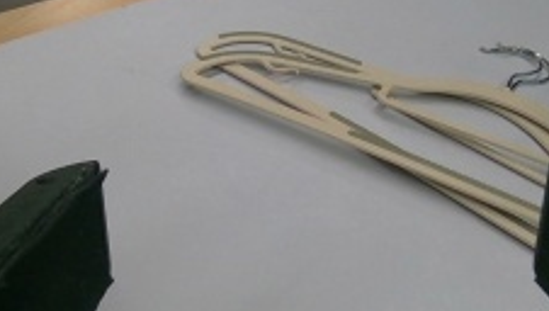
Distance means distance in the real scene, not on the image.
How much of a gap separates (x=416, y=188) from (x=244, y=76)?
15.4cm

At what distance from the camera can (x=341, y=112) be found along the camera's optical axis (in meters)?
0.374

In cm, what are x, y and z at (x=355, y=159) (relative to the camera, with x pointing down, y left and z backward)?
(0.2, -5.2, -33.8)

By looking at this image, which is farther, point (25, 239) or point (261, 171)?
point (261, 171)

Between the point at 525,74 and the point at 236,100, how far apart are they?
0.237m

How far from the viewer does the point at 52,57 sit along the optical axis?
1.338 ft

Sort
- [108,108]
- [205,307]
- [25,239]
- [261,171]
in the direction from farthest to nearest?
1. [108,108]
2. [261,171]
3. [205,307]
4. [25,239]

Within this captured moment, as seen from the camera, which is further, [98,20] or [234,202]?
[98,20]

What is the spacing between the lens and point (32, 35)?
43.1cm

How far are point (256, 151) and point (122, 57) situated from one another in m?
0.151

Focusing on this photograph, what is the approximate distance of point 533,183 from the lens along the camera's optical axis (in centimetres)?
33.1

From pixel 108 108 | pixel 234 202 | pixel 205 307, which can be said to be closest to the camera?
pixel 205 307

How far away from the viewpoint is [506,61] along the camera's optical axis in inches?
17.35

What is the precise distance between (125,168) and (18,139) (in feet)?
0.252

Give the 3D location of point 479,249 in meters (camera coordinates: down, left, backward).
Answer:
(0.051, -0.111, -0.287)

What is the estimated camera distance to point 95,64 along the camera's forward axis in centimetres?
40.3

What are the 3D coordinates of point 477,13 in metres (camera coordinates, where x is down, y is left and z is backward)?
(-0.135, -0.193, -0.504)

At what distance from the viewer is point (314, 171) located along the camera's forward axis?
1.071 ft

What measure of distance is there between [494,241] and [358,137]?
0.105 meters

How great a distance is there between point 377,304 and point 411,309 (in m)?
0.016

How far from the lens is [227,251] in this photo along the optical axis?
0.277 meters

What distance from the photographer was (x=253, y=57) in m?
0.419
